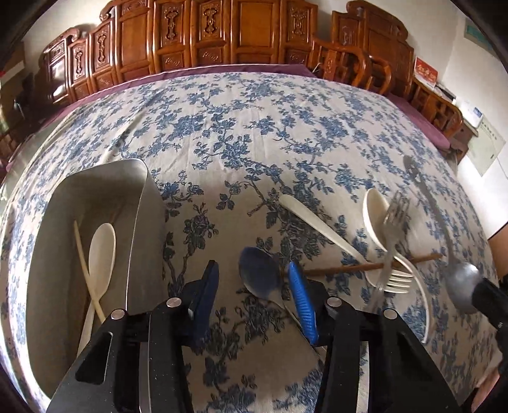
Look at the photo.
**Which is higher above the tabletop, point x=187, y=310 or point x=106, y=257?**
point x=187, y=310

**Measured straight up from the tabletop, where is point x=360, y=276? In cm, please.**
0.0

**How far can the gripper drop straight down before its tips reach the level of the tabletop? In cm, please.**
2.2

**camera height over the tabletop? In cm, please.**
15.0

